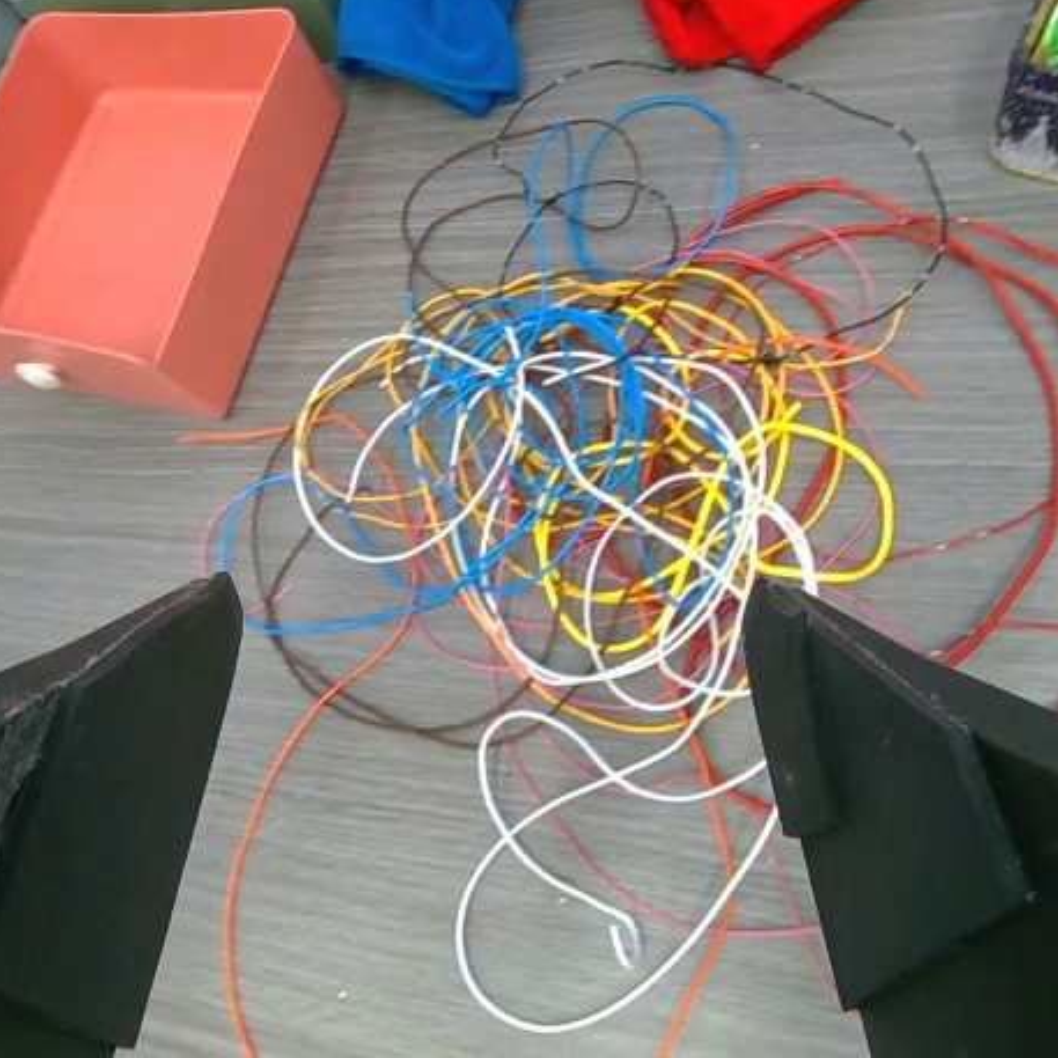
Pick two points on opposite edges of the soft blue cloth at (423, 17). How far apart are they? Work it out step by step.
Physical size ≈ 8.9 cm
Opposite edges: (340, 4), (510, 31)
Size in pixels = √((510 − 340)² + (31 − 4)²) = 172 px
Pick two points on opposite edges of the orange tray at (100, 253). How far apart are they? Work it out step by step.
Physical size ≈ 20.8 cm
Opposite edges: (41, 388), (185, 14)
Size in pixels = √((185 − 41)² + (388 − 14)²) = 401 px
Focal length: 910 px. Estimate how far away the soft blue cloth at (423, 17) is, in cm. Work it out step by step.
Distance from the camera = focal length × physical size / size in pixels = 910 × 8.9 / 172 = 47.1 cm
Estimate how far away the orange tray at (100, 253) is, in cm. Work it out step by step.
Distance from the camera = focal length × physical size / size in pixels = 910 × 20.8 / 401 = 47.2 cm
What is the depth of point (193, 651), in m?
0.130
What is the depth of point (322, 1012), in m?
0.341
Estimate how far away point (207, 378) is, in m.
0.421
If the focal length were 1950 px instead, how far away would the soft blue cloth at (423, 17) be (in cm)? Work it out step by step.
Distance from the camera = focal length × physical size / size in pixels = 1950 × 8.9 / 172 = 100.9 cm
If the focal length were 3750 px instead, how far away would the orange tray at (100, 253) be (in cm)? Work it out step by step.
Distance from the camera = focal length × physical size / size in pixels = 3750 × 20.8 / 401 = 194.5 cm
